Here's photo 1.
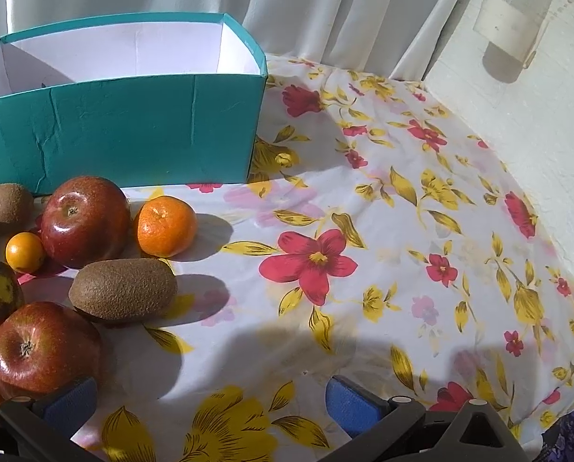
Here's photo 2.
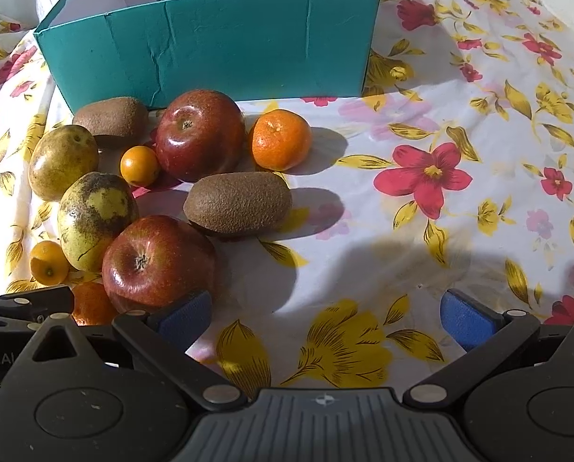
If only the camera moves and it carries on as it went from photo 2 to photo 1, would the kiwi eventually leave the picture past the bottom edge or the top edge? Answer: The bottom edge
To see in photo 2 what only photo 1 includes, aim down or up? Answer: Up
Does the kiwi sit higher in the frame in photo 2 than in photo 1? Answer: Yes
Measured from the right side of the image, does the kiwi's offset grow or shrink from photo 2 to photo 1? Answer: Grow
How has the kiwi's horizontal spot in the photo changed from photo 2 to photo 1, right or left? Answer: Left
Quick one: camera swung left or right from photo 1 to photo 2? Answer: Left
